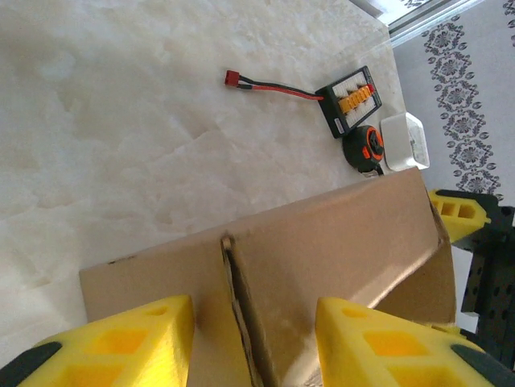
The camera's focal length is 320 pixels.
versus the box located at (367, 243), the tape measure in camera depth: farther
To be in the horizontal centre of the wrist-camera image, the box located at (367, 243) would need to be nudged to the left.
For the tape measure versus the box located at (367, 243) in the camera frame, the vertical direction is up.
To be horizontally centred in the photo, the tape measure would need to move left.
